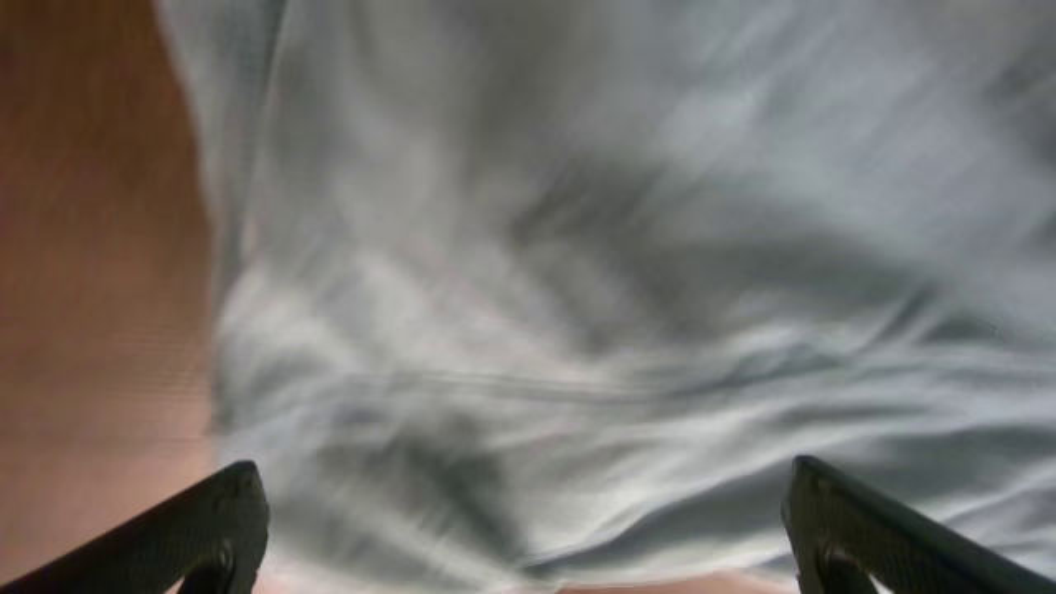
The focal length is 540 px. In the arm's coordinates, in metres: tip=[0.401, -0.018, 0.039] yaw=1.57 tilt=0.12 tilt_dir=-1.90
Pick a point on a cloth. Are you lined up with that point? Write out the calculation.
Cloth: at (636, 238)
Going straight down, the gripper lands at: (543, 379)
Error right in the image ≈ 0.019 m
Error up in the image ≈ 0.037 m
Image right, in the arm's axes = (cos(yaw), sin(yaw)) = (cos(1.57), sin(1.57)) = (0.001, 1.000)
Image up, in the arm's axes = (-sin(yaw), cos(yaw)) = (-1.000, 0.001)
Move = error right × image right + error up × image up = 0.019 × (0.001, 1.000) + 0.037 × (-1.000, 0.001) = (-0.037, 0.019) m
Goal = tip + move = (0.401, -0.018) + (-0.037, 0.019) = (0.364, 0.001) m
Distance to move = √((-0.037)² + 0.019²) = 0.042 m
Lined up (within 0.02 m)? 0.042 ≥ 0.02, so no
